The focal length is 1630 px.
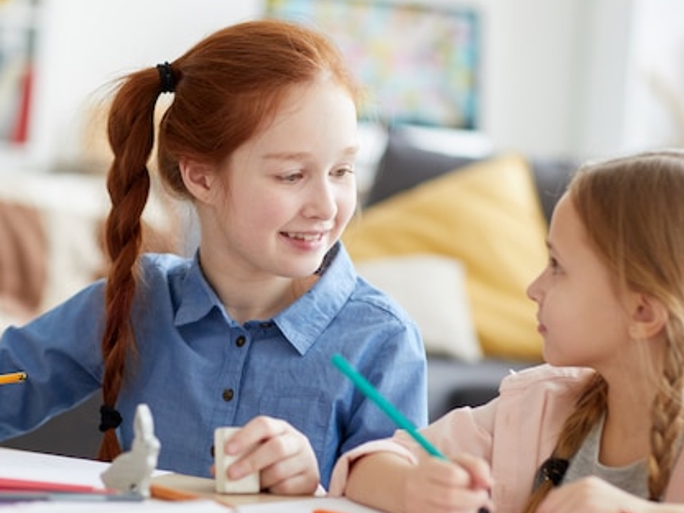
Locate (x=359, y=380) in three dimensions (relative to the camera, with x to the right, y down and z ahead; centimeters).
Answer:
(1, 8, 101)

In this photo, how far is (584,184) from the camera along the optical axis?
122 centimetres

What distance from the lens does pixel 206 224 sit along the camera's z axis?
1647mm

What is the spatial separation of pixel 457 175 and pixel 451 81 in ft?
4.92

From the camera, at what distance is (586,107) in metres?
5.10

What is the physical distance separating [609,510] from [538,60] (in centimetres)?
420

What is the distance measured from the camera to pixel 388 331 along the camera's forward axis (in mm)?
1552

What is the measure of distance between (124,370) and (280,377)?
6.4 inches

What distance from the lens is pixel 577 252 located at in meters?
1.21

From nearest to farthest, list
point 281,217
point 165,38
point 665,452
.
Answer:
point 665,452, point 281,217, point 165,38

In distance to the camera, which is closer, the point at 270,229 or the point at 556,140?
the point at 270,229

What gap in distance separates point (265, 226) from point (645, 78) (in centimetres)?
364

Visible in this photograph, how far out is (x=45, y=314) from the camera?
1641 mm

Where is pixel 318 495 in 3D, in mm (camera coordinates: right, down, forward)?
(-17, 172, 1164)

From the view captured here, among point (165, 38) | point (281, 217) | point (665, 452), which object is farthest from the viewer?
point (165, 38)

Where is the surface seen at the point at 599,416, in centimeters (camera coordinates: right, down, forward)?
(20, 12, 125)

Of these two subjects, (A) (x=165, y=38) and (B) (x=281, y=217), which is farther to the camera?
(A) (x=165, y=38)

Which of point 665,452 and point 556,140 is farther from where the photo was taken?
point 556,140

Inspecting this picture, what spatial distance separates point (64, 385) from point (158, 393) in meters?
0.11

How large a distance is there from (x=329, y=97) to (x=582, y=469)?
0.47 metres

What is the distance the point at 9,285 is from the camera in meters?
3.19

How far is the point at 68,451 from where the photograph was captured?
101 inches

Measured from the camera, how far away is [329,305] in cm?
157
